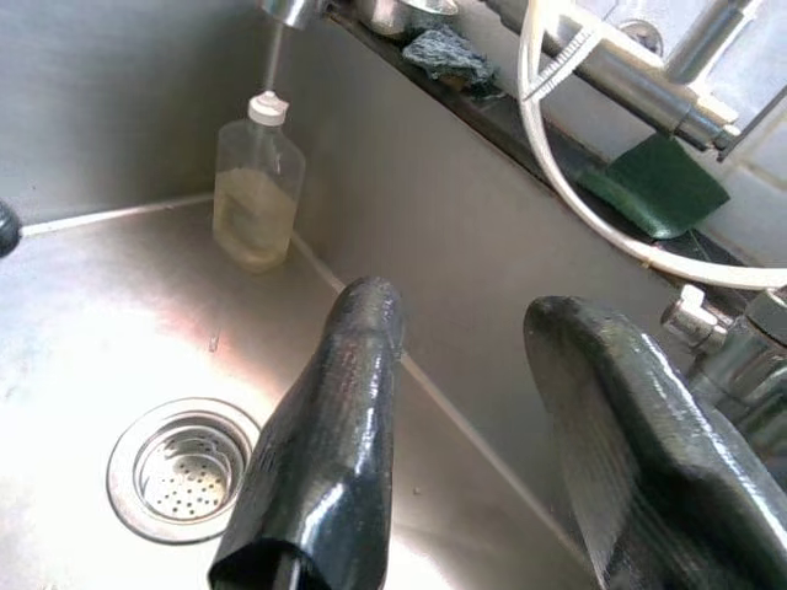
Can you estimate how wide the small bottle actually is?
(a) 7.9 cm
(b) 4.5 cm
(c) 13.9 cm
a
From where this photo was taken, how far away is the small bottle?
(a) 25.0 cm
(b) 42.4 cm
b
